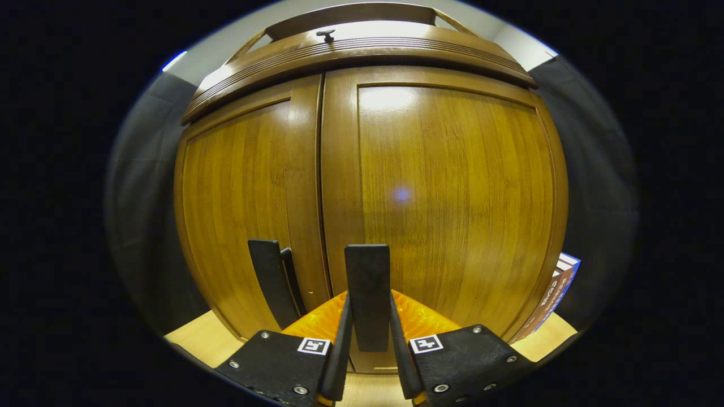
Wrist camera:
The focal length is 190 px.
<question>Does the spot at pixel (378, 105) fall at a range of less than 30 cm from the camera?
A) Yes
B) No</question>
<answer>A) Yes</answer>
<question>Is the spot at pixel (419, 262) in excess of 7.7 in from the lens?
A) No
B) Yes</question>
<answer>A) No</answer>
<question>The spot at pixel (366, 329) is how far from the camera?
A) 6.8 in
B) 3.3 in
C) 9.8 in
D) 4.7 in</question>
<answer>D) 4.7 in</answer>
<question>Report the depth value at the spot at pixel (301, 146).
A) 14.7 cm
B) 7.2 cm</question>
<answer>A) 14.7 cm</answer>
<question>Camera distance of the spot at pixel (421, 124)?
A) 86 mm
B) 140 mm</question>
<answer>B) 140 mm</answer>
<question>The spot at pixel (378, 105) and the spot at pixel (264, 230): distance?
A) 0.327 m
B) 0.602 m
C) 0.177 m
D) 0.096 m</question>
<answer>C) 0.177 m</answer>
